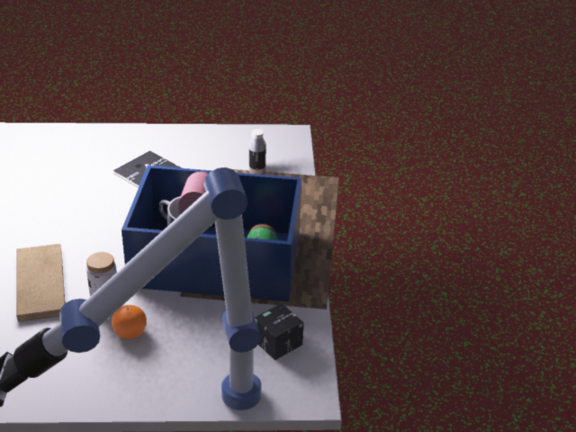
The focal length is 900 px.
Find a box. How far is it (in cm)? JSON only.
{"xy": [39, 282], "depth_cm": 207.9}
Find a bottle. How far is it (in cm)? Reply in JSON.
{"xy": [257, 152], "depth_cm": 244.9}
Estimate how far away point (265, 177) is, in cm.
218.5
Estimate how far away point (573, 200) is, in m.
3.70
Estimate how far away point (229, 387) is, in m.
1.82
